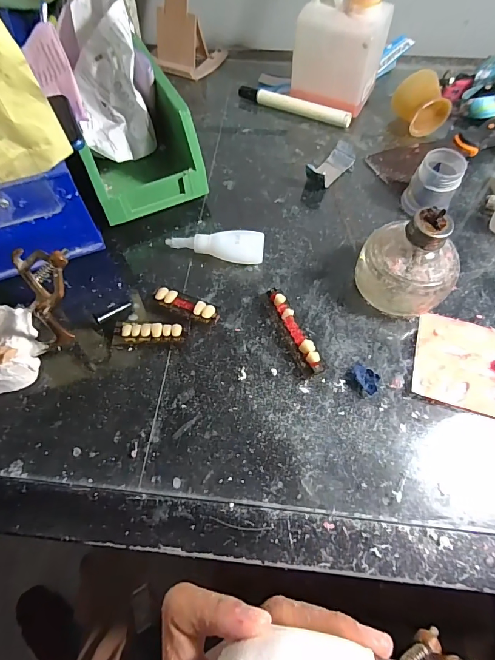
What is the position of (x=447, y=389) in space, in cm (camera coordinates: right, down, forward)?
(15.0, 4.4, 28.0)

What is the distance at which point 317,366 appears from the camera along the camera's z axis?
0.285m

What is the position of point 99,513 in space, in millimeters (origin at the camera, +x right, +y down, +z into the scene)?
(-97, 121, 245)

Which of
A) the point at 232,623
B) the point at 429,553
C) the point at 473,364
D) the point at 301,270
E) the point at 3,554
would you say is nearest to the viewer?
the point at 232,623

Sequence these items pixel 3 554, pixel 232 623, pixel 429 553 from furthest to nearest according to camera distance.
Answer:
1. pixel 3 554
2. pixel 429 553
3. pixel 232 623

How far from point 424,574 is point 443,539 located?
25 mm

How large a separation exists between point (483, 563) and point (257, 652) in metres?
0.177

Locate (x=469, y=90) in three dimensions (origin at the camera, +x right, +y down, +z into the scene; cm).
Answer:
(26.3, -28.3, 44.0)

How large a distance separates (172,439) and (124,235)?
0.669 feet

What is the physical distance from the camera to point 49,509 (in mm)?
248

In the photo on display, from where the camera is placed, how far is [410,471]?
25.5cm

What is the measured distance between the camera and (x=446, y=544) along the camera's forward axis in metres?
0.235

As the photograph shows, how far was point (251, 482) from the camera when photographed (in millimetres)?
254

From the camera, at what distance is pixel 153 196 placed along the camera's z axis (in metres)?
0.352

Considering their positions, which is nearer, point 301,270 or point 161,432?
point 161,432

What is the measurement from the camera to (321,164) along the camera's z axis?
1.357ft

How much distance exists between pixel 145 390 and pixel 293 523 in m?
0.141

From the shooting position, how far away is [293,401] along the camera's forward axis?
28.2cm

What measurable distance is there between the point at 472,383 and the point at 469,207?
19.6cm

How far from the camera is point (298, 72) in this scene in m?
0.430

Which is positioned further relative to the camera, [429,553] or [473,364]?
[473,364]

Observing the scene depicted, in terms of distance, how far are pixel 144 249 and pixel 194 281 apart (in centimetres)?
6.4

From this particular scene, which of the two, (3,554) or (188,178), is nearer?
(188,178)
